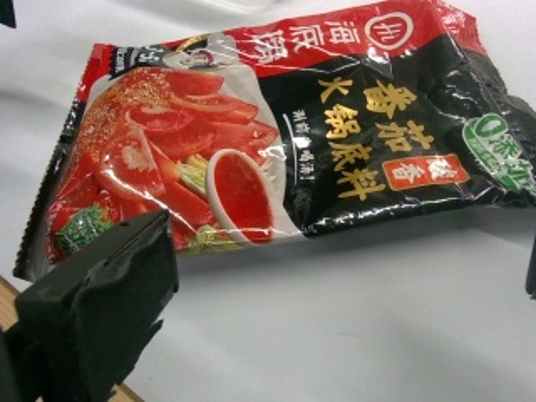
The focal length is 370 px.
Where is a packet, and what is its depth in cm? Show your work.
Location: (300, 128)
Endpoints: (53, 161), (519, 98)
Size in the image = sqrt((519 - 53)^2 + (161 - 98)^2) = 470 px
Actual size: about 22.6 cm
Distance = focal length * actual size / size in the image = 370 * 22.6 / 470 = 17.8 cm
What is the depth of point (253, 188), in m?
0.150
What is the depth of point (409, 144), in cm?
16.1
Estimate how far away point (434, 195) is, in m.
0.146
